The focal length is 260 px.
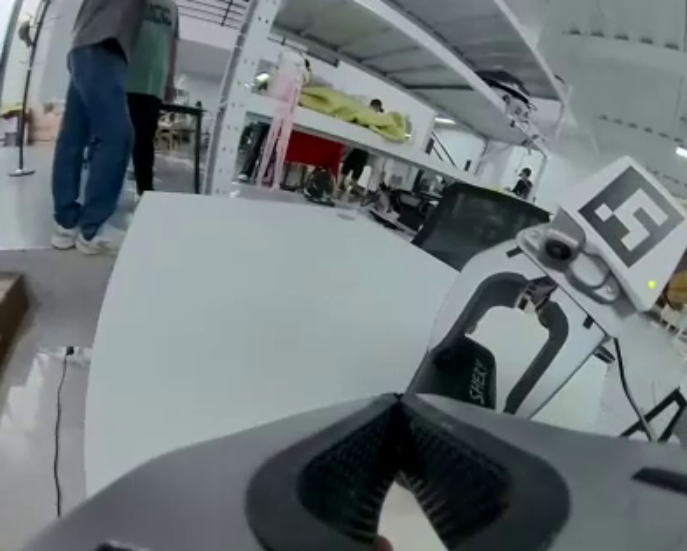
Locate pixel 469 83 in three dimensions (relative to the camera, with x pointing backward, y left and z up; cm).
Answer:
(-91.3, -52.6, 85.4)

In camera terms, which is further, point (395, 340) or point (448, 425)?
point (395, 340)

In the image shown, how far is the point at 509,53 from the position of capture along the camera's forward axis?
3.495ft

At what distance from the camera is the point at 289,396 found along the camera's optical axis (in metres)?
0.20

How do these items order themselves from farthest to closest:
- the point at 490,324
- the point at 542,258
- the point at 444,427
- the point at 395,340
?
1. the point at 490,324
2. the point at 395,340
3. the point at 542,258
4. the point at 444,427

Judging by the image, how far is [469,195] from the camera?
0.90 metres

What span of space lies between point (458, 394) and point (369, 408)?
97 mm

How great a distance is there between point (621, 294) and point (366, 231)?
0.60 metres

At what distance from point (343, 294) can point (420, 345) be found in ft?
0.42

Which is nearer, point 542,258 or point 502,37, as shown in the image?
point 542,258

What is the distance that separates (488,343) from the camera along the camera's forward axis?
1.103 feet

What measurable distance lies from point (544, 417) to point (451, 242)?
2.504 ft

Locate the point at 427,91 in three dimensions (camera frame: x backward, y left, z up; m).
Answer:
(-1.299, -0.460, 1.084)

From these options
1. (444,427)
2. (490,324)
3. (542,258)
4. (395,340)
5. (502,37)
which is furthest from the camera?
(502,37)

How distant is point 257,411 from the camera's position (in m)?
0.18

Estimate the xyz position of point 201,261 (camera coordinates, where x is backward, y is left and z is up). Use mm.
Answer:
(-356, 197, 18)

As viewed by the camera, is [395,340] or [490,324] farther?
[490,324]

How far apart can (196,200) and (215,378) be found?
52.7 centimetres

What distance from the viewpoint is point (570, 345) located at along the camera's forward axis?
13.8 cm

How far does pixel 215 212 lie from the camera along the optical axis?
0.55m

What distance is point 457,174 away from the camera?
3.823ft

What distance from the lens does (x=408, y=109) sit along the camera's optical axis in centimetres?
341.0

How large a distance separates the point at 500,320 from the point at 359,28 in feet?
3.71
